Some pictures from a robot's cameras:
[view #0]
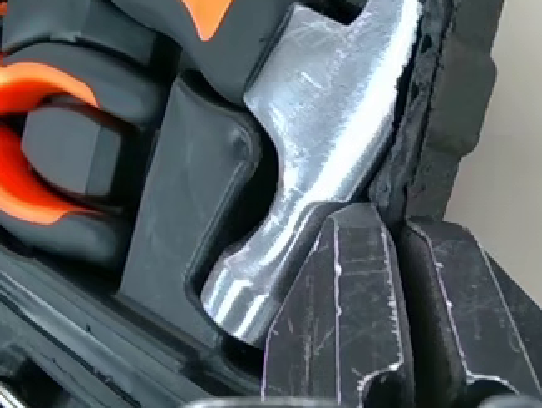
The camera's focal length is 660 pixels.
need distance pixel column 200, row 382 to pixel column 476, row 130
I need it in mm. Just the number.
70
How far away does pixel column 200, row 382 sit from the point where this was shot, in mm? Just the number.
128
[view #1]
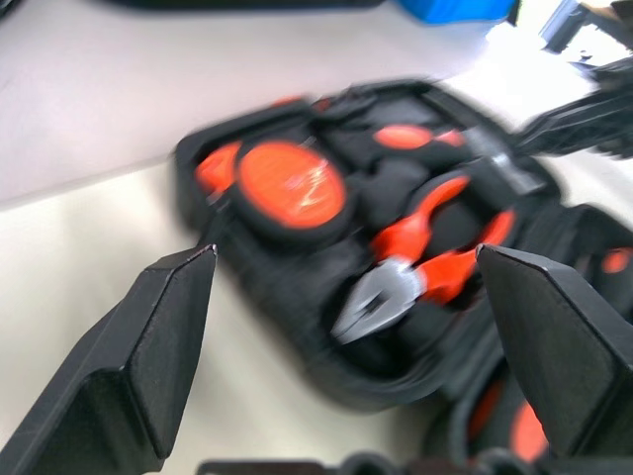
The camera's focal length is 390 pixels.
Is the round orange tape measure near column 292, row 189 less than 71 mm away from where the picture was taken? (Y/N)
N
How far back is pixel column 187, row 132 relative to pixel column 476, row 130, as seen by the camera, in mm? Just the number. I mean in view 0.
26
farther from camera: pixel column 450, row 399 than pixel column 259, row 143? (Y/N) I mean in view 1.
N
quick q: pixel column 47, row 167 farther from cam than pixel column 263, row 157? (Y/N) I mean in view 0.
Y
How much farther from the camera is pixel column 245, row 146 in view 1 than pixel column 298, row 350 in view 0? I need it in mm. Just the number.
102
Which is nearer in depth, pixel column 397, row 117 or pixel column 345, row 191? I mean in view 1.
pixel column 345, row 191
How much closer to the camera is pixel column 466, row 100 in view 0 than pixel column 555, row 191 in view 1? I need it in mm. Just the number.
131
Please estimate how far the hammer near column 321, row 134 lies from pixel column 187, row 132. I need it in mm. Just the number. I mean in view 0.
35
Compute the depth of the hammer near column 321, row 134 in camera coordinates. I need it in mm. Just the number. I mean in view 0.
111
